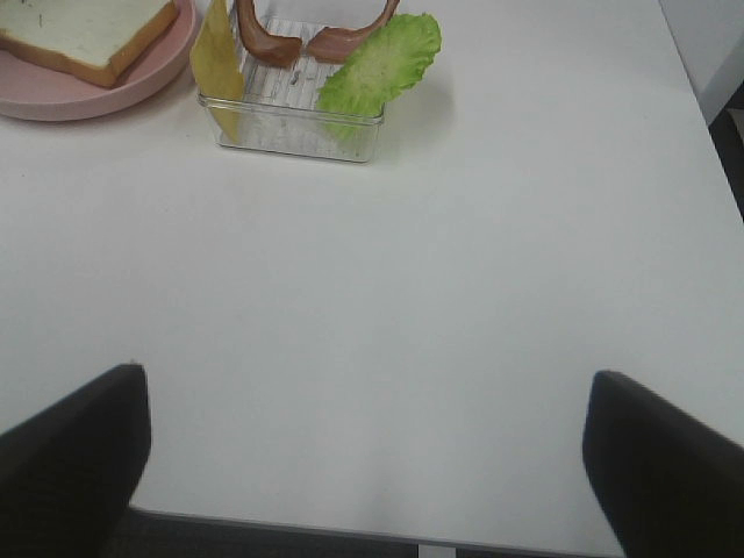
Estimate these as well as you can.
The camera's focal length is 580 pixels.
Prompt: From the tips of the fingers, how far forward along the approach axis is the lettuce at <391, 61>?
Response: 0.349 metres along the approach axis.

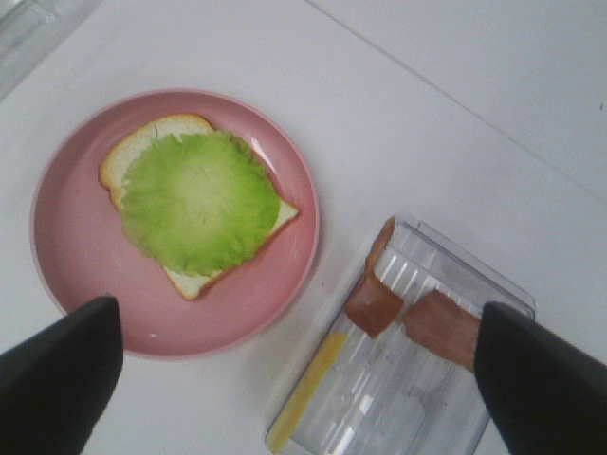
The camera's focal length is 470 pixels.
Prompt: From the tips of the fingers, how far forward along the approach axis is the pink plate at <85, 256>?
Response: 0.218 metres along the approach axis.

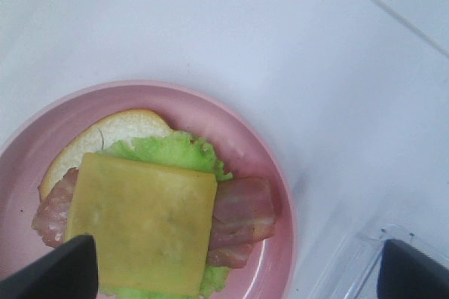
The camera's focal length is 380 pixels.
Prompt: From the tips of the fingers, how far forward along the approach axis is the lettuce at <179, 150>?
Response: 0.135 metres along the approach axis.

